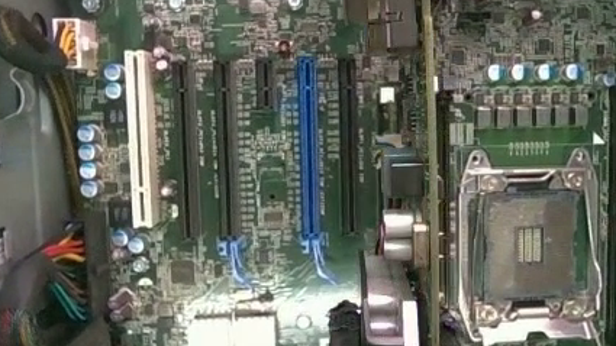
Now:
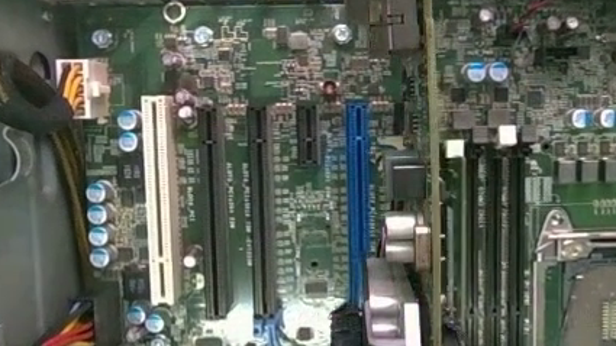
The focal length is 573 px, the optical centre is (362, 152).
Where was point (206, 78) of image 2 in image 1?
[179, 38]
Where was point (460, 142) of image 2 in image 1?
[391, 90]
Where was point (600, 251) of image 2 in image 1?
[514, 185]
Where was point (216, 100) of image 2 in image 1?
[188, 56]
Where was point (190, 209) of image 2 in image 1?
[166, 149]
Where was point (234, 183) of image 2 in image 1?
[203, 127]
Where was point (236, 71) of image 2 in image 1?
[205, 32]
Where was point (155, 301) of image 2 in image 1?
[137, 225]
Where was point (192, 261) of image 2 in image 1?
[167, 192]
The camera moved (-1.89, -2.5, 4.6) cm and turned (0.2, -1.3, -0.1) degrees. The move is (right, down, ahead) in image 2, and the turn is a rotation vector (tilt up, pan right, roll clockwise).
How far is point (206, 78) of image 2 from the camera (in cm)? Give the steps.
Same point in image 1: (179, 38)
Lens distortion: small
Without the rotation = (179, 38) rotated by (-0.2, 1.3, 0.1) degrees = (194, 41)
Disparity in y = 41 − 78 = -37 px
Pixels from centre = 41 − 152 = -111 px
Depth = (focal length × move down − pixels from centre × move ahead) ÷ disparity = (573 × (-2.5) − (-111) × 4.6) ÷ (-37) = (-1432.5 − (-510.6)) ÷ (-37) = -921.9 ÷ (-37) = 24.9 cm
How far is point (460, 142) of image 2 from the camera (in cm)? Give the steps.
Same point in image 1: (391, 90)
Lens distortion: small
Without the rotation = (391, 90) rotated by (-0.2, 1.3, 0.1) degrees = (404, 92)
Disparity in x = 404 − 460 = -56 px
Pixels from centre = 404 − 362 = 42 px
Depth = (focal length × move right − pixels from centre × move ahead) ÷ disparity = (573 × (-1.89) − 42 × 4.6) ÷ (-56) = (-1082.97 − 193.2) ÷ (-56) = -1276.17 ÷ (-56) = 22.8 cm
